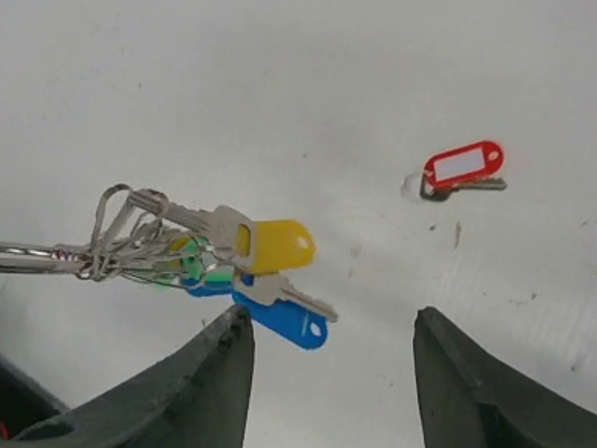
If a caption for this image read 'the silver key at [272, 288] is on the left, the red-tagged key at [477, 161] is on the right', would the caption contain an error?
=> No.
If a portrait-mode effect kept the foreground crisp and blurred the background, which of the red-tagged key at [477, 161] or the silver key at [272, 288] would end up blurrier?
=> The red-tagged key.
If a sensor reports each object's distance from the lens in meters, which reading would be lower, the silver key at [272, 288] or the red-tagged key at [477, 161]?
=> The silver key.
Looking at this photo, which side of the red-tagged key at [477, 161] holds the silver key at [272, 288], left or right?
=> Left.
